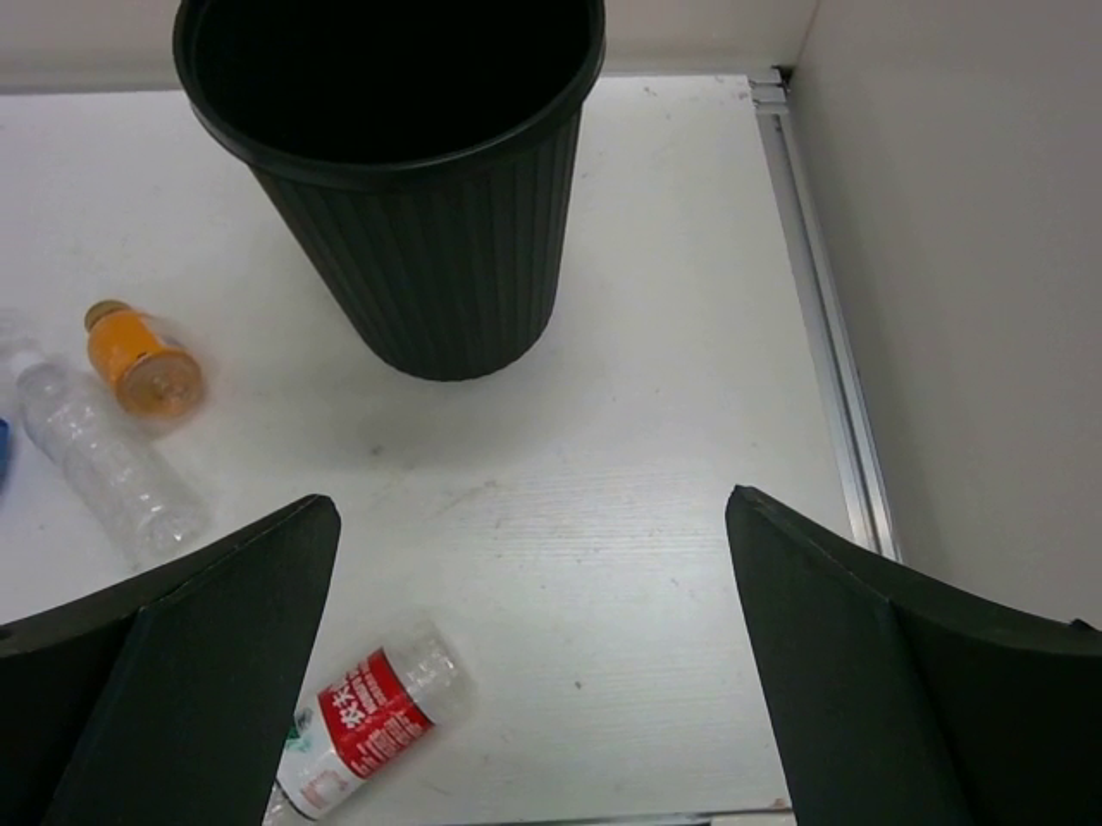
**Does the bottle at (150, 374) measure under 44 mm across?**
no

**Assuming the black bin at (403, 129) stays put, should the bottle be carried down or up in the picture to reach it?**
up

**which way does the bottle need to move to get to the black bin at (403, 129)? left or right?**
right

